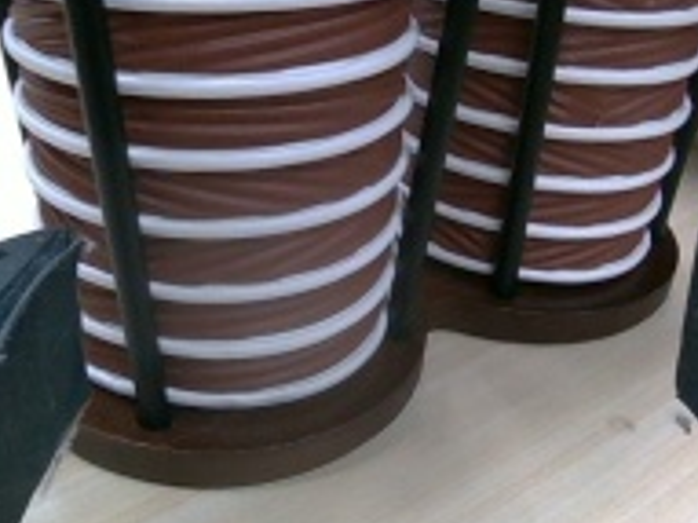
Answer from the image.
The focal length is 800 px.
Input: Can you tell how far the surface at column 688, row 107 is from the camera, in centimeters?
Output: 22.0
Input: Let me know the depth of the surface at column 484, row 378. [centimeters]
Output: 21.2
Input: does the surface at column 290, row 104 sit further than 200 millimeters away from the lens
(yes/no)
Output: no
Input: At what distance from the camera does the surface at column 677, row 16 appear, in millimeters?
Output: 193
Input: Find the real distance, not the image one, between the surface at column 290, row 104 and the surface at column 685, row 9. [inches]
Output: 4.4
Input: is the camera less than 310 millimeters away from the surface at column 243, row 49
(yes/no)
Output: yes
